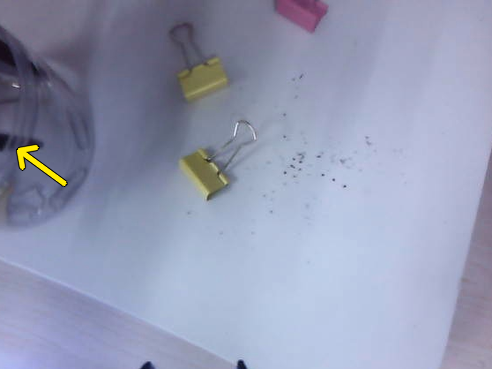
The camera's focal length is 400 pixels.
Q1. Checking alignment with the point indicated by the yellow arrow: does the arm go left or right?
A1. Going by the photo, left.

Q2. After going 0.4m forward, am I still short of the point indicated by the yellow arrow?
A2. no

